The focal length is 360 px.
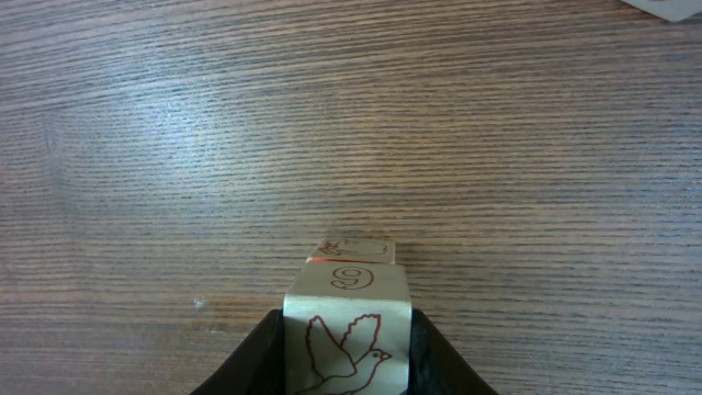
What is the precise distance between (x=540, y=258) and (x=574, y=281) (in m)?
0.016

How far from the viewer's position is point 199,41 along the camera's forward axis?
0.147m

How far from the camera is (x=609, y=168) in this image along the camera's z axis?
13.1 cm

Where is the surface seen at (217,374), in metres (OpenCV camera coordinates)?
(-0.022, 0.031, 0.061)

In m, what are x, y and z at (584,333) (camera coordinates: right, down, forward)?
(0.094, 0.054, 0.140)

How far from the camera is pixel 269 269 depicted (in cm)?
15.6

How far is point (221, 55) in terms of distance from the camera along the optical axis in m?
0.147

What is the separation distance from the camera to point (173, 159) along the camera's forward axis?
0.156 m

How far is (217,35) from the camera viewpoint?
0.478ft

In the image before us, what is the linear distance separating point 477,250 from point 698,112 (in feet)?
0.296

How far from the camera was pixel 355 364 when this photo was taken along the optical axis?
0.084 meters

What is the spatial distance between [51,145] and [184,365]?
0.397 feet

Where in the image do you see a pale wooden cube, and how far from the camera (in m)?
(350, 318), 0.083 m

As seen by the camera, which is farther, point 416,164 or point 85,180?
point 85,180

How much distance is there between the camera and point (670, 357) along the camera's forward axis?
5.38 inches

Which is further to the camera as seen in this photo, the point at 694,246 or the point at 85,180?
the point at 85,180

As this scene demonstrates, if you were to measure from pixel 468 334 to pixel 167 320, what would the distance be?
137 millimetres

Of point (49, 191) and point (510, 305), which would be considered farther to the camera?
point (49, 191)
